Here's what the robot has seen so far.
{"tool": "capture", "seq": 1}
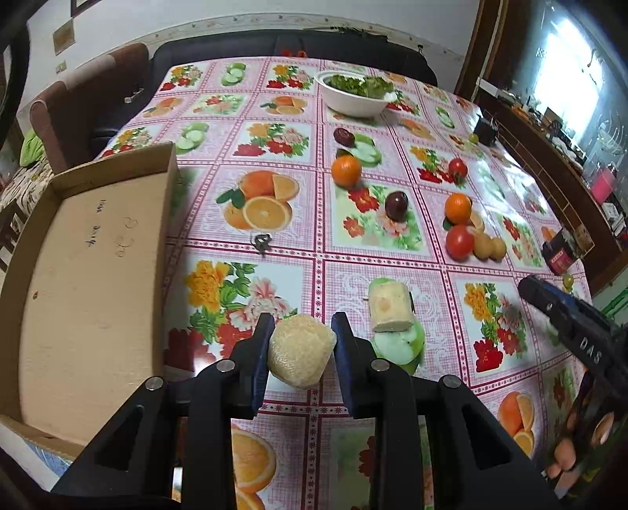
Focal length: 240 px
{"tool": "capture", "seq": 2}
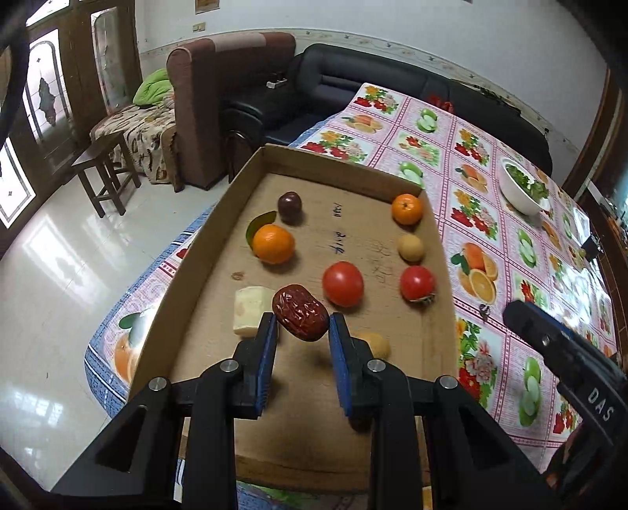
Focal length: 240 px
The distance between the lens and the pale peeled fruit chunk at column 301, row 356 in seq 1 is 0.097 m.
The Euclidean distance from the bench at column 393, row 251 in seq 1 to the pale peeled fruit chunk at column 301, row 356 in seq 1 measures 0.151 m.
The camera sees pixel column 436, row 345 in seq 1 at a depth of 0.162 m.
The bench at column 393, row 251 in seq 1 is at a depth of 0.212 m.
